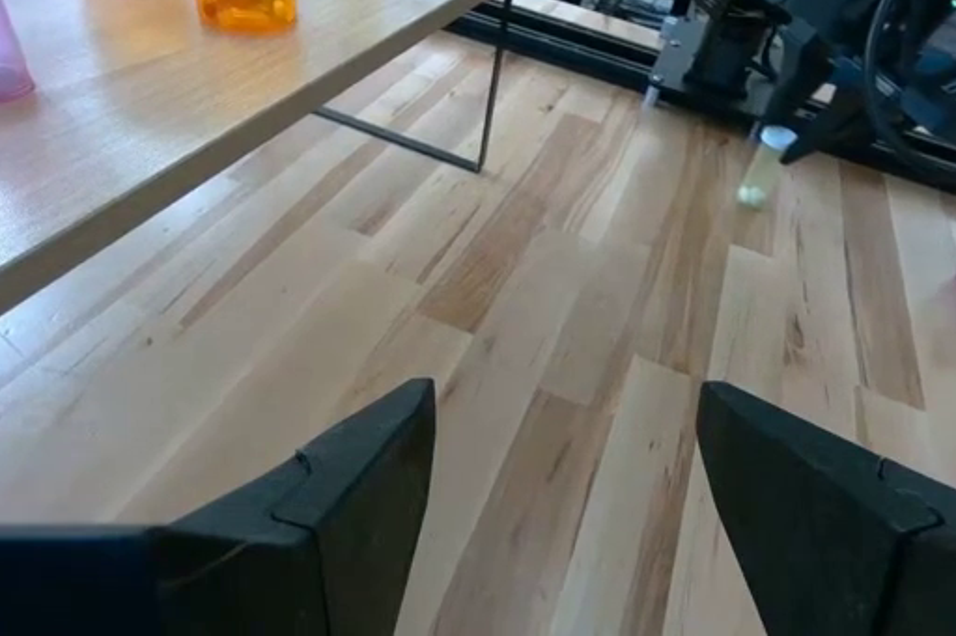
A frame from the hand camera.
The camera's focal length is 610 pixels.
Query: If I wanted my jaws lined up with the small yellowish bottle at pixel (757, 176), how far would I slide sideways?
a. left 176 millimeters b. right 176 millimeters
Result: b
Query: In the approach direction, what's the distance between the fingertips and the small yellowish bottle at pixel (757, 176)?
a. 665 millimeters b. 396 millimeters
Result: b
